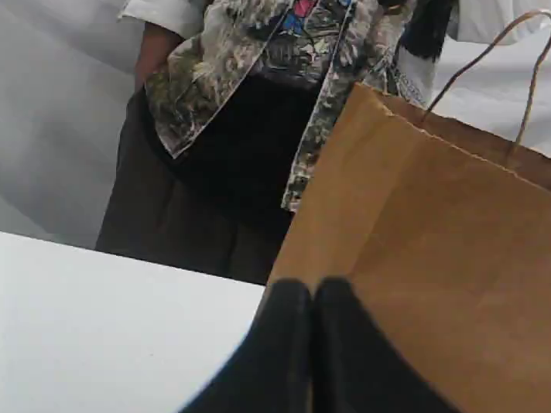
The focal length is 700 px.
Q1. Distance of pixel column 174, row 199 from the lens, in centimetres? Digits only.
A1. 93.2

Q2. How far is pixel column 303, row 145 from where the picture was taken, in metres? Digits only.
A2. 0.871

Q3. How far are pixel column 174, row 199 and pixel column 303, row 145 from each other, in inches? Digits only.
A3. 7.6

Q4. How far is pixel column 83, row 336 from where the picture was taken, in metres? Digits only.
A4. 0.570

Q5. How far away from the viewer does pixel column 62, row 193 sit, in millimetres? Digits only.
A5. 1088

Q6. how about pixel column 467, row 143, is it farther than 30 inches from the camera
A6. No

